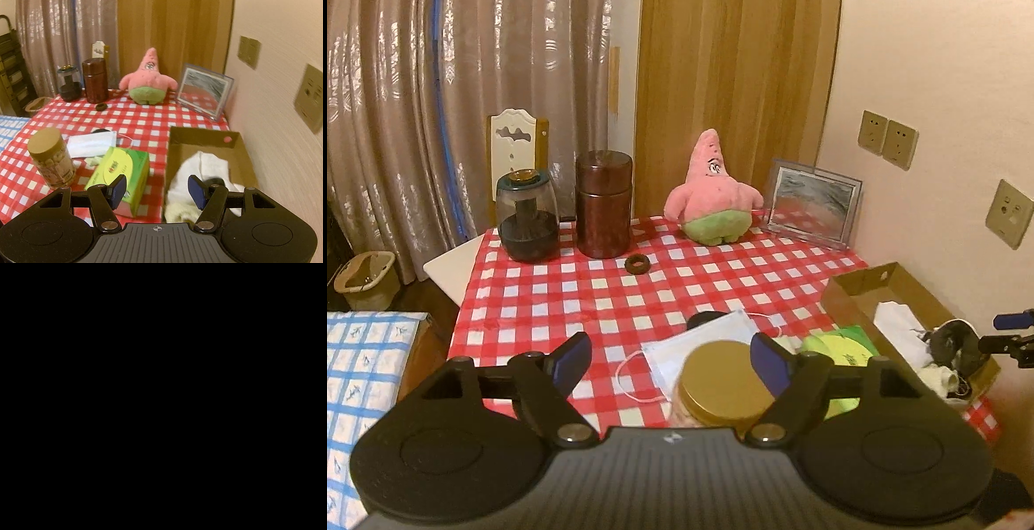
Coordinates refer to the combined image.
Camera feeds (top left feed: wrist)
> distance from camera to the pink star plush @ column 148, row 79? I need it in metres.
Roughly 0.609 metres
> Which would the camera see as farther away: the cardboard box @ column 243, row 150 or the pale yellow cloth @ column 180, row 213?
The cardboard box
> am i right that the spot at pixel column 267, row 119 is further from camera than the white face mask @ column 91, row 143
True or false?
False
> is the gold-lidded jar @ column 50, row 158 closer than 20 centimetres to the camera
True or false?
False
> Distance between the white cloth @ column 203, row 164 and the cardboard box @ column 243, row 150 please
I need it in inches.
Roughly 5.2 inches
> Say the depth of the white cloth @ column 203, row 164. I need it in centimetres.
Roughly 37.5 centimetres
